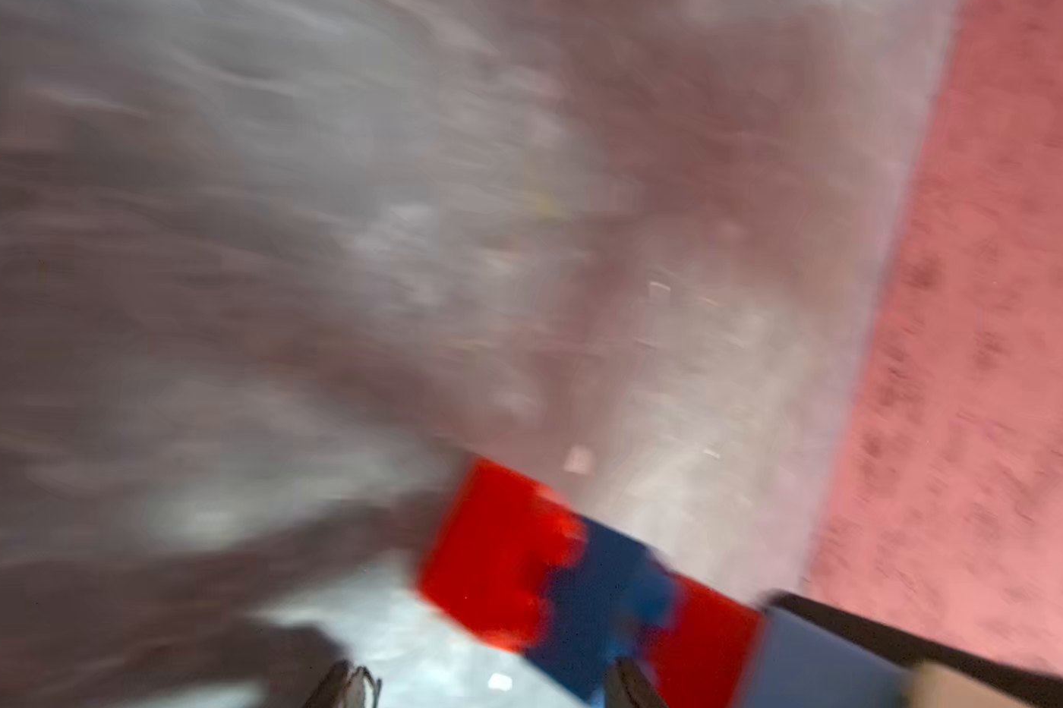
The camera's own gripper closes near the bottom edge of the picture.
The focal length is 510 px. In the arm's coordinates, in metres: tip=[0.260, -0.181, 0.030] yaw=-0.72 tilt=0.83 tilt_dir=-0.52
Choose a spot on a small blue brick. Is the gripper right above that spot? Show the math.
Small blue brick: at (616, 593)
Where the gripper would land: (404, 622)
Offset right in the image ≈ 0.026 m
Offset up in the image ≈ 0.012 m
Image right, in the arm's axes = (cos(yaw), sin(yaw)) = (cos(-0.72), sin(-0.72)) = (0.752, -0.659)
Image up, in the arm's axes = (-sin(yaw), cos(yaw)) = (0.659, 0.752)
Move = offset right × image right + offset up × image up = 0.026 × (0.752, -0.659) + 0.012 × (0.659, 0.752) = (0.027, -0.008) m
Goal = tip + move = (0.260, -0.181) + (0.027, -0.008) = (0.287, -0.189) m
Distance to move = √(0.027² + (-0.008)²) = 0.028 m
Lined up (within 0.02 m)? 0.028 ≥ 0.02, so no
